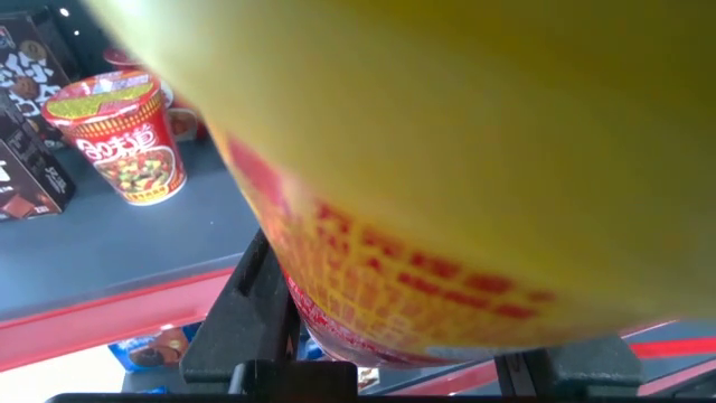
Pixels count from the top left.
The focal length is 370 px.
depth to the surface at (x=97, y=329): 0.29m
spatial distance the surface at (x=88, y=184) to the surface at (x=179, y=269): 0.18m
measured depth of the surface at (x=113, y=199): 0.37m
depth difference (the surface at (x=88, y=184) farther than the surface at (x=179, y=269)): 0.08m
